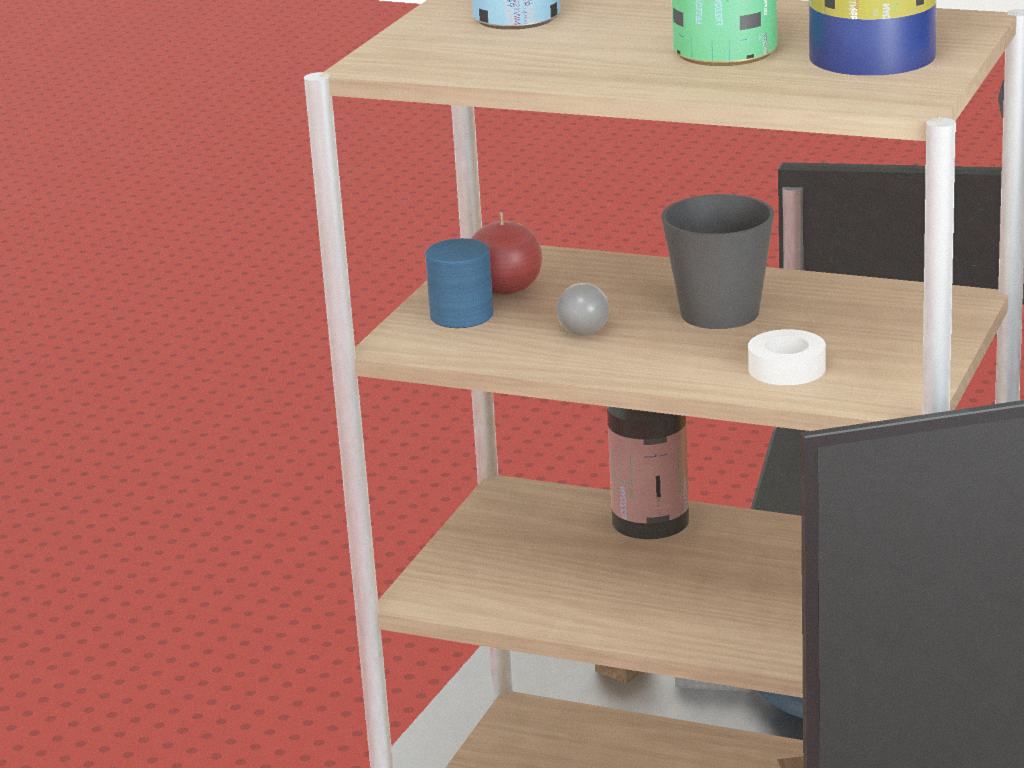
| the cup located at [718, 257] depth (from camera) | 1.8 m |
| the ball located at [582, 309] depth (from camera) | 1.8 m |
| the cylinder located at [459, 283] depth (from camera) | 1.9 m |
| the spot at pixel [86, 228] depth (from camera) | 5.7 m |
| the spot at pixel [554, 723] depth (from camera) | 2.2 m |
